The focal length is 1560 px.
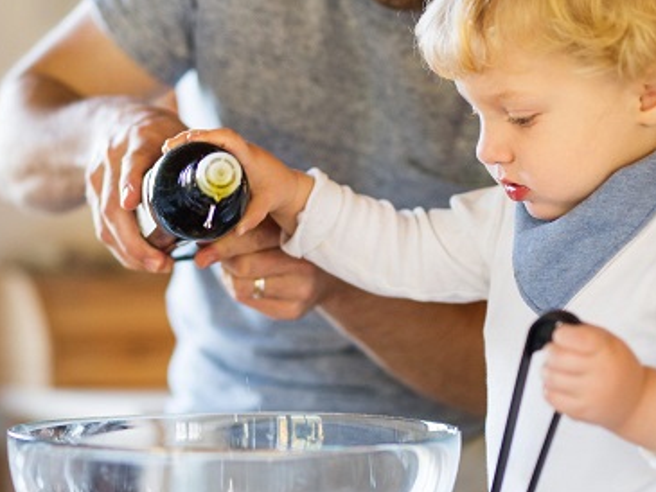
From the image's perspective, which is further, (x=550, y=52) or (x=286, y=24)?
(x=286, y=24)

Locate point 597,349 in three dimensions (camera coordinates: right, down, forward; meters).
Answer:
(0.15, 0.06, 0.88)

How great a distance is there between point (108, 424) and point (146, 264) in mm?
185

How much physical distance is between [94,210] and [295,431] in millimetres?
325

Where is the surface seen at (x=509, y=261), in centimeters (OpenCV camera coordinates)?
(14, 1, 118)

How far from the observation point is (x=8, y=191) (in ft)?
5.73

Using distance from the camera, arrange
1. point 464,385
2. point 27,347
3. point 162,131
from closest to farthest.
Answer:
point 162,131, point 464,385, point 27,347

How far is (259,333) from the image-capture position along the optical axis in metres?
1.62

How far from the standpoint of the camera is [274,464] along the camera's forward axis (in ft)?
3.09

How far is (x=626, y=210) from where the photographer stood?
107 cm

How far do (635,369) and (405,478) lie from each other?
17cm

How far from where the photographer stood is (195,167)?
1.15 m

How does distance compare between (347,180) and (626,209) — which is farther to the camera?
(347,180)

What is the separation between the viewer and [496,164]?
1105mm

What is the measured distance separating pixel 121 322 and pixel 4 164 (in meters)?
1.13

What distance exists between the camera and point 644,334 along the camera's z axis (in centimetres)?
105

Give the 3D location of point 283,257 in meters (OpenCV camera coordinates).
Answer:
(-0.04, 0.01, 1.32)

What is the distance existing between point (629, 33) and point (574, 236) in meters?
0.14

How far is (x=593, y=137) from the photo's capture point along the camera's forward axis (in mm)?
1079

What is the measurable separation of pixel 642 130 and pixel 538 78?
0.29 feet

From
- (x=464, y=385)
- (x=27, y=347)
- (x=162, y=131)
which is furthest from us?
(x=27, y=347)

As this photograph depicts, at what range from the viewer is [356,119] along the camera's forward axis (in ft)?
5.30

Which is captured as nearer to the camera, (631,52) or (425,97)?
(631,52)
